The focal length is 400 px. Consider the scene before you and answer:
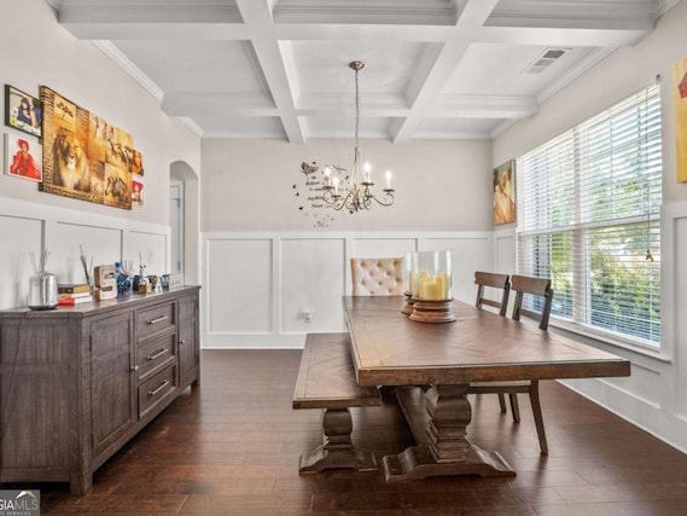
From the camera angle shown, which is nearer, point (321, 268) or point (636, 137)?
point (636, 137)

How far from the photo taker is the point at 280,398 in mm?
3124

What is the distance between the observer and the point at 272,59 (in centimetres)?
286

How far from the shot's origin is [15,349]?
1.85m

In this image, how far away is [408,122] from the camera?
13.8 feet

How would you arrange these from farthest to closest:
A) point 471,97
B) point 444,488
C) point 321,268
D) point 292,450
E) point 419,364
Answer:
1. point 321,268
2. point 471,97
3. point 292,450
4. point 444,488
5. point 419,364

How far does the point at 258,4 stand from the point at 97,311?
1.83m

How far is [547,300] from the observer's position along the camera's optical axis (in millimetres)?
2124

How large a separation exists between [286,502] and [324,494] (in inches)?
6.8

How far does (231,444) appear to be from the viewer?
237cm

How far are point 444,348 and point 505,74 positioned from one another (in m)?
2.77

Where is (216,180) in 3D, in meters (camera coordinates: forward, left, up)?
(4.89, 1.54, 0.94)

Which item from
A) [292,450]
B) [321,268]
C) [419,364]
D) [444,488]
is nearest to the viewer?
[419,364]

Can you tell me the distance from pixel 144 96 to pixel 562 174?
373cm

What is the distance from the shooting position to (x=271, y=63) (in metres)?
2.91

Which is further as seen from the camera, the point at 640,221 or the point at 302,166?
the point at 302,166

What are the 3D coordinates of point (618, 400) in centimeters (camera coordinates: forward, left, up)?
(274, -190, -98)

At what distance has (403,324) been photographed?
7.12 feet

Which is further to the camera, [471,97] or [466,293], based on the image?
[466,293]

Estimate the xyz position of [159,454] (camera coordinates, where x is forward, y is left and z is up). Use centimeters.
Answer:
(225, 103, -110)

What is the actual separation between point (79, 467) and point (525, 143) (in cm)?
443

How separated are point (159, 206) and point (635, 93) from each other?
12.7ft

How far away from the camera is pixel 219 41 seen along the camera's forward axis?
9.28ft
